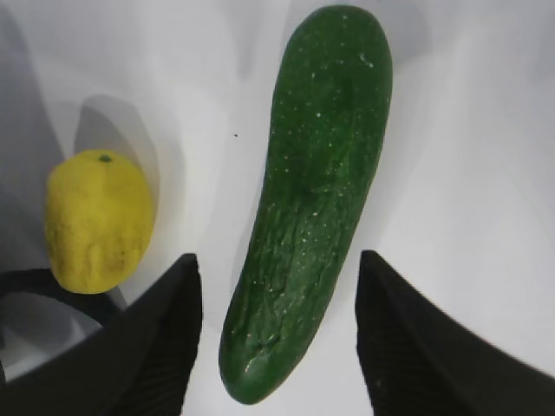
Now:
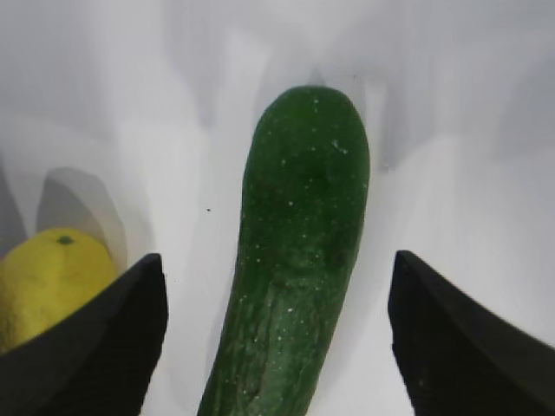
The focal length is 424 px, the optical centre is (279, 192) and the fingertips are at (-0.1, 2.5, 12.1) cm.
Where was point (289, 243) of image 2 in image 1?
[315, 152]
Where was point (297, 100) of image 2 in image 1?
[327, 17]
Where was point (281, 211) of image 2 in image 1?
[309, 123]
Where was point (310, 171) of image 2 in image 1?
[338, 83]
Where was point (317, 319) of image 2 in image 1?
[339, 224]
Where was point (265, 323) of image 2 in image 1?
[292, 228]
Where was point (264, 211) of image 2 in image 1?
[293, 124]
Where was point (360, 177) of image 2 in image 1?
[383, 90]
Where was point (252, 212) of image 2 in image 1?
[282, 126]
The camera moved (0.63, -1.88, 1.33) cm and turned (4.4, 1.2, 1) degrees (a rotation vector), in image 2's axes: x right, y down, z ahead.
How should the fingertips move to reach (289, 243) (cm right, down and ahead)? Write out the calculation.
Match in image 1: (315, 152)
Lens distortion: small
With the camera's turn undone = (315, 152) rotated by (-4.4, -1.2, -1) degrees = (306, 184)
Parallax in y = 184 - 243 = -59 px
Pixels from centre = 184 - 192 = -8 px
Depth = (focal length * move down - pixels from centre * move ahead) / parallax = (424 * (-1.88) - (-8) * 1.33) / (-59) = (-797.12 - (-10.64)) / (-59) = -786.48 / (-59) = 13.3 cm
Right of the camera = (x - centre x) * depth / focal length = (289 - 279) * 13.3 / 424 = 0.3 cm
Down from the camera = (y - centre y) * depth / focal length = (243 - 192) * 13.3 / 424 = 1.6 cm
Offset = (right, down, depth) - fingertips = (0.3, 1.6, 13.3) - (-0.1, 2.5, 12.1) = (0.4, -0.9, 1.2) cm
Between the fingers? maybe
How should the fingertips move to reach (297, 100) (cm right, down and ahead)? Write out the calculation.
Match in image 1: (327, 17)
Lens distortion: small
With the camera's turn undone = (327, 17) rotated by (-4.4, -1.2, -1) degrees = (314, 54)
Parallax in y = 54 - 100 = -46 px
Pixels from centre = 54 - 192 = -138 px
Depth = (focal length * move down - pixels from centre * move ahead) / parallax = (424 * (-1.88) - (-138) * 1.33) / (-46) = (-797.12 - (-183.54)) / (-46) = -613.58 / (-46) = 13.3 cm
Right of the camera = (x - centre x) * depth / focal length = (297 - 279) * 13.3 / 424 = 0.6 cm
Down from the camera = (y - centre y) * depth / focal length = (100 - 192) * 13.3 / 424 = -2.9 cm
Offset = (right, down, depth) - fingertips = (0.6, -2.9, 13.3) - (-0.1, 2.5, 12.1) = (0.7, -5.4, 1.2) cm
Between the fingers? no
